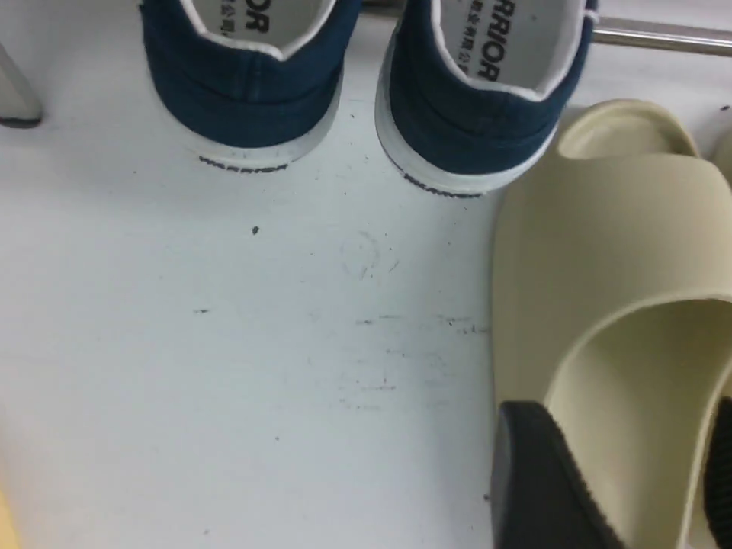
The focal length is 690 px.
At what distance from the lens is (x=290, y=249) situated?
1.134 feet

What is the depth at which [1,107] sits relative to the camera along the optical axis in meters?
0.299

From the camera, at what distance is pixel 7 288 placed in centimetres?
31.9

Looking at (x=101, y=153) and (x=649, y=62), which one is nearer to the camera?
(x=101, y=153)

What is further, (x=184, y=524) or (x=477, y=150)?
(x=184, y=524)

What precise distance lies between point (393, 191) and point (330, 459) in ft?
0.459

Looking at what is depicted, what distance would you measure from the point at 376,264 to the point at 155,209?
0.367 ft

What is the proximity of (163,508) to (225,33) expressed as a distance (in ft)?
0.698

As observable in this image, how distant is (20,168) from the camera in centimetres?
32.6

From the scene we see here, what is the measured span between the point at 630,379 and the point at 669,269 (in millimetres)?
72

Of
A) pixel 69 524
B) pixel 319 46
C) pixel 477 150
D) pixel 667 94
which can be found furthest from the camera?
pixel 667 94

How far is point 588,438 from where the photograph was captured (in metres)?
0.342

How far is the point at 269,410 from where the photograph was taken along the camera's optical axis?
33.4 centimetres

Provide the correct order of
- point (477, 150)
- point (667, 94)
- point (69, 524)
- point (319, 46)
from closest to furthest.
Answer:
1. point (319, 46)
2. point (477, 150)
3. point (69, 524)
4. point (667, 94)

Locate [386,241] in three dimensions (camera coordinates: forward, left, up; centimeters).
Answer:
(35.6, -1.1, 1.7)

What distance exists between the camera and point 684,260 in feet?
0.955

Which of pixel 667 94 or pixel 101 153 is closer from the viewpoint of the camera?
pixel 101 153

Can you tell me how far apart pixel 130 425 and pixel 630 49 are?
0.336m

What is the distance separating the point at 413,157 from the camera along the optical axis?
0.811ft

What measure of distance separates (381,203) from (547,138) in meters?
0.138

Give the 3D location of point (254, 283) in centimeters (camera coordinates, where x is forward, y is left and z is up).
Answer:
(34.0, 5.5, -0.4)

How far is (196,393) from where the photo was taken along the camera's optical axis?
329mm

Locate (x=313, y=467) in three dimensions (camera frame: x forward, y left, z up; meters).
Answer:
(0.335, 0.026, -0.094)
